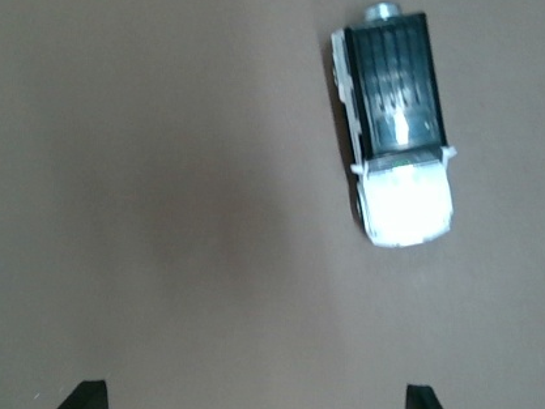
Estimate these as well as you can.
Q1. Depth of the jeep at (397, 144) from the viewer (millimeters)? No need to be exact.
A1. 264 mm.

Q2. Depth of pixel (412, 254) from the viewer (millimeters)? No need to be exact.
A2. 310 mm.

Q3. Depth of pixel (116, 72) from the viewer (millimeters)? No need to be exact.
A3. 313 mm.

